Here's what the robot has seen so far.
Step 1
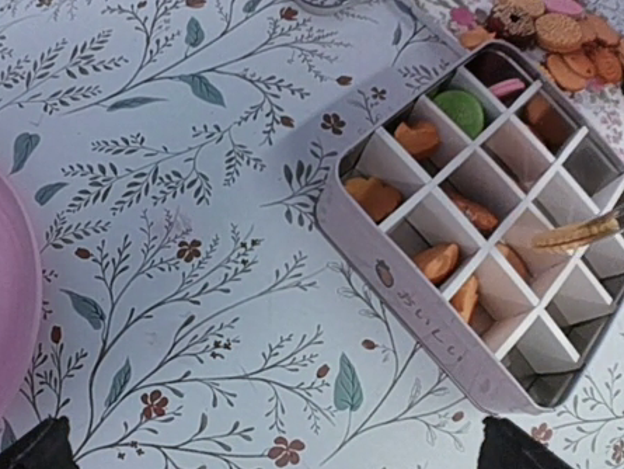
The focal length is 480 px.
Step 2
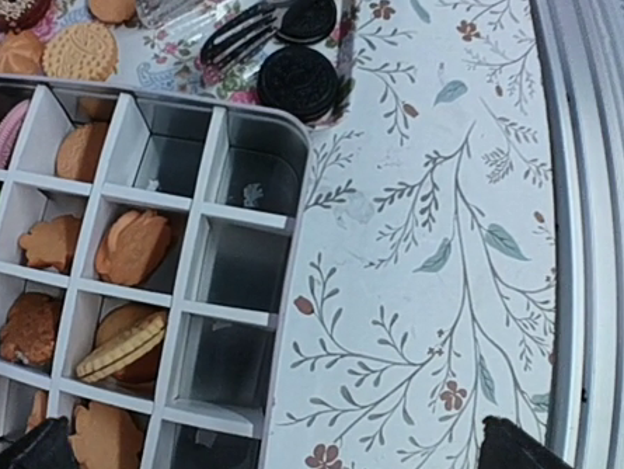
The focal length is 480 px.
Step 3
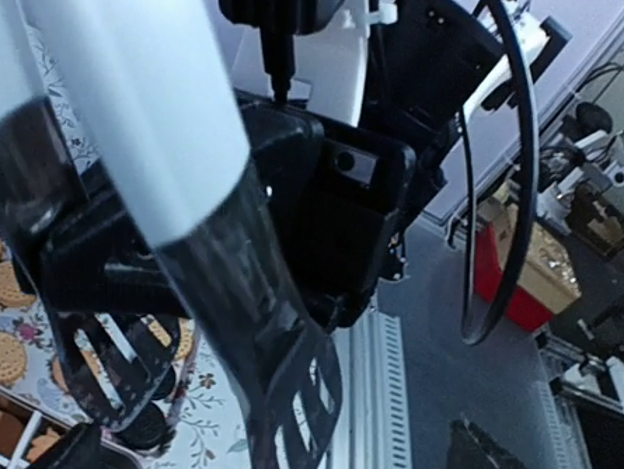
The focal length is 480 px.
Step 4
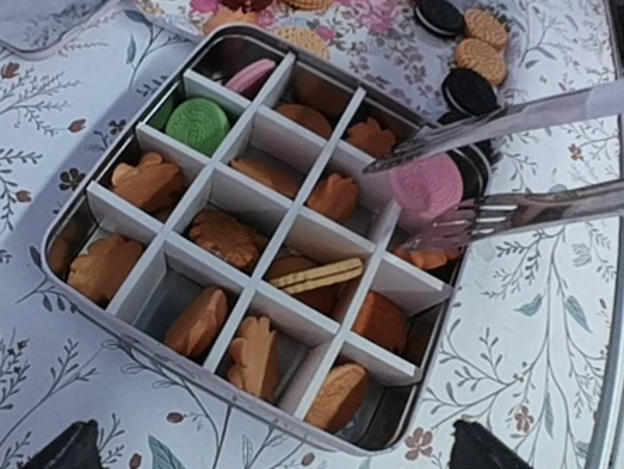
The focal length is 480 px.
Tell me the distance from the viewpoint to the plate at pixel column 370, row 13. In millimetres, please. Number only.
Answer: 367
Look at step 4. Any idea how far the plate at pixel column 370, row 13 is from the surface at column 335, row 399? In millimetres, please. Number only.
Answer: 302
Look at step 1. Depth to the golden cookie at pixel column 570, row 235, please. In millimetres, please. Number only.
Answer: 239
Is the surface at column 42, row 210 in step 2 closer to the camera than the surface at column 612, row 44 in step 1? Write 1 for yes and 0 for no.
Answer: 1
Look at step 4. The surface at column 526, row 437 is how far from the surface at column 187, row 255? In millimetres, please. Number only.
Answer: 234
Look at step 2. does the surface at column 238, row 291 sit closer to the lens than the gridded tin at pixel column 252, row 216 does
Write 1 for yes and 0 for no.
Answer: 0
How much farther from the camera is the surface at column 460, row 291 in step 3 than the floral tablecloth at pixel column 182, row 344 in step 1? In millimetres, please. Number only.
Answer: 587
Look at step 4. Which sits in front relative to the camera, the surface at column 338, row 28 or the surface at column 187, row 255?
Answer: surface at column 187, row 255
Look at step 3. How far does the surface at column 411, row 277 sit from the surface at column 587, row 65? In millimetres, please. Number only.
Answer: 503
